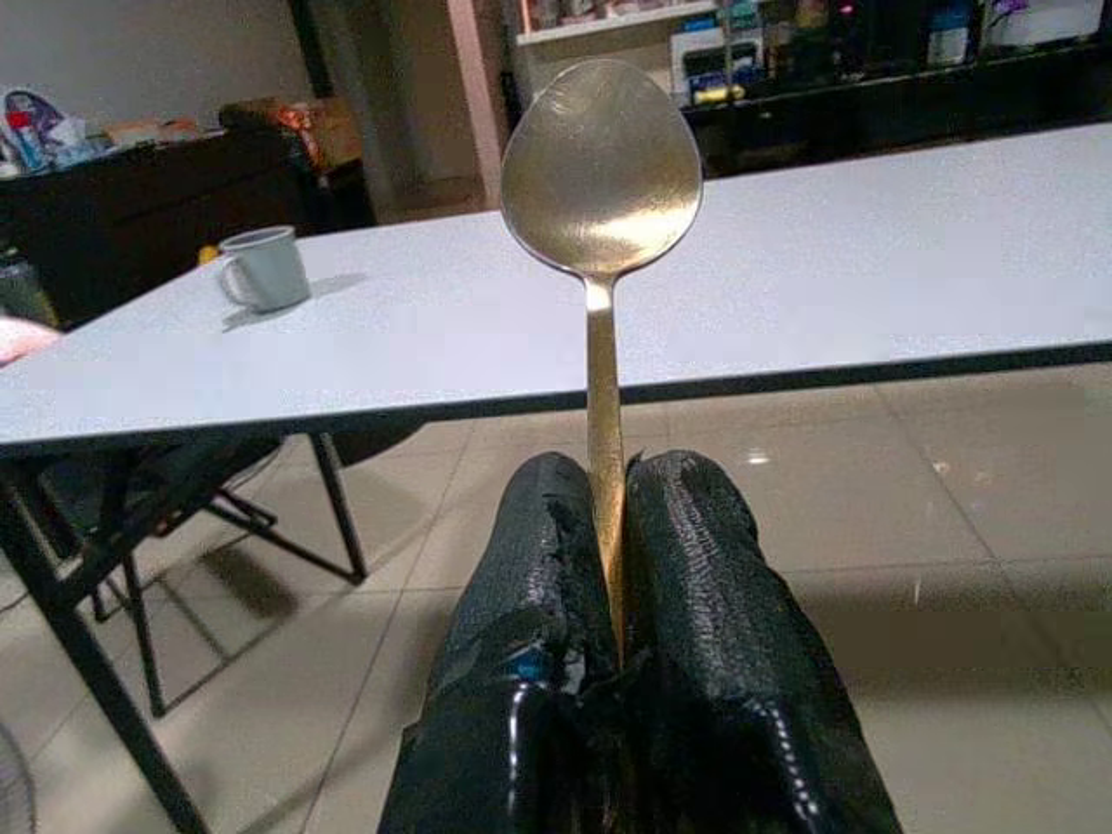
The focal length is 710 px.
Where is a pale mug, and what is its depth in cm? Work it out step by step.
Pixel: (264, 278)
Opposite edges: (250, 231), (271, 310)
Size in the image = √((271 − 250)² + (310 − 231)²) = 82 px
Physical size ≈ 9.4 cm
Distance from the camera = focal length × physical size / size in the image = 710 × 9.4 / 82 = 81.4 cm
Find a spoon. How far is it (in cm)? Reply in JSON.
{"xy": [600, 165], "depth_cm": 13.8}
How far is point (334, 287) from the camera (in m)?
0.834
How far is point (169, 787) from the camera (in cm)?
88.0
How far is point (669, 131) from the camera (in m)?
0.138
